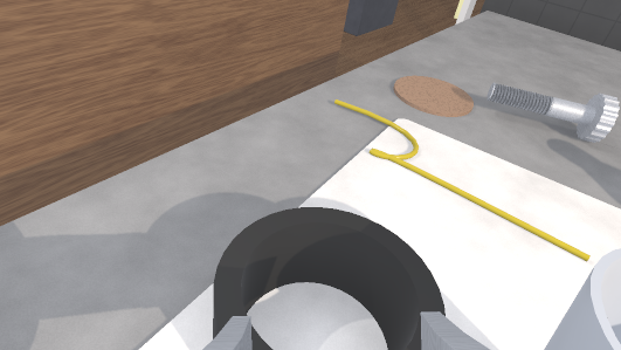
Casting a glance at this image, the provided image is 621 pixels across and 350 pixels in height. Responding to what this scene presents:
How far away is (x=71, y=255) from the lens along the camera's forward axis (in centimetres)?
22.8

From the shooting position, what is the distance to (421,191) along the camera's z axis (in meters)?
0.32

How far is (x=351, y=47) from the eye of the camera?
230.8cm

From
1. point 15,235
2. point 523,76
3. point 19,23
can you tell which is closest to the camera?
point 15,235

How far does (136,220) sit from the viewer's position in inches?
10.04

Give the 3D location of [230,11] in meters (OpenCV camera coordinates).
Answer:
(-0.143, -0.293, 0.730)

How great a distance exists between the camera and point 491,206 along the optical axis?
30.9 centimetres

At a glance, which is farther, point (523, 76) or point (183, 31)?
point (183, 31)

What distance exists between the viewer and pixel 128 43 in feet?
1.98

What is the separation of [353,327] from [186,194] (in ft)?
0.46

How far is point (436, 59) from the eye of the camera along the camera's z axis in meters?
0.56

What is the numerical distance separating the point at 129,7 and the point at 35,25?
12.7 cm

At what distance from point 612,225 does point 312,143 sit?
0.24 metres

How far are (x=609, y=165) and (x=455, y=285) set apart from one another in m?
0.26

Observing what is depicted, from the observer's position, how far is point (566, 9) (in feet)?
2.43

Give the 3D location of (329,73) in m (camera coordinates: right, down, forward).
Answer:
(0.050, -0.275, 1.109)

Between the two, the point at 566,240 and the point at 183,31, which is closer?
the point at 566,240
